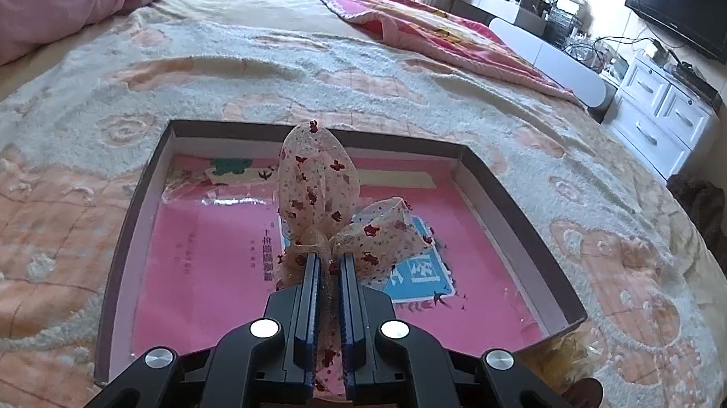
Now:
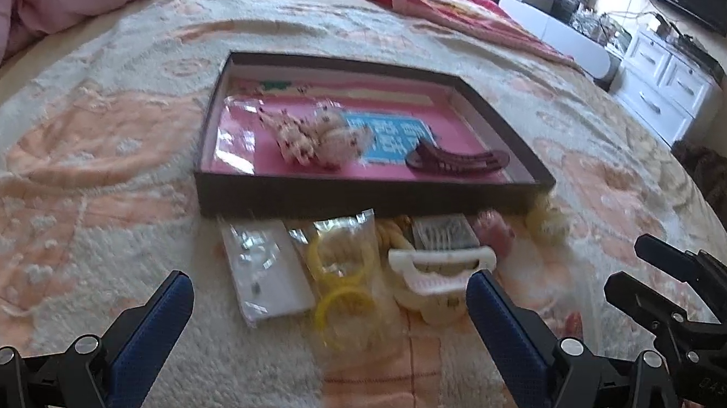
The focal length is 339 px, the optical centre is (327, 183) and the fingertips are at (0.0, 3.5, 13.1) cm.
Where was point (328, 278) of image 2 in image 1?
out of view
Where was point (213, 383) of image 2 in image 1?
out of view
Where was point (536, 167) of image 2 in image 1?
[564, 292]
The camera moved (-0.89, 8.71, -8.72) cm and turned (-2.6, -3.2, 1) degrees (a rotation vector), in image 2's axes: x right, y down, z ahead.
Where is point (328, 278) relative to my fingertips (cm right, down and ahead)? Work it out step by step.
Match in image 1: out of view, so can't triangulate
Estimated depth ≈ 17.2 cm
Right of the camera ≈ 0.1 cm
Down from the camera ≈ 5.0 cm
Offset = (right, down, depth) - fingertips = (0.1, 5.0, 17.2) - (0.0, 3.5, 13.1) = (0.1, 1.5, 4.1) cm
Between the fingers? no
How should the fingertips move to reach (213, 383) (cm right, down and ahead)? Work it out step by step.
Match in image 1: out of view, so can't triangulate
Estimated depth ≈ 13.4 cm
Right of the camera ≈ -5.4 cm
Down from the camera ≈ 9.6 cm
Offset = (right, down, depth) - fingertips = (-5.4, 9.6, 13.4) - (0.0, 3.5, 13.1) = (-5.4, 6.1, 0.3) cm
Between the fingers? no
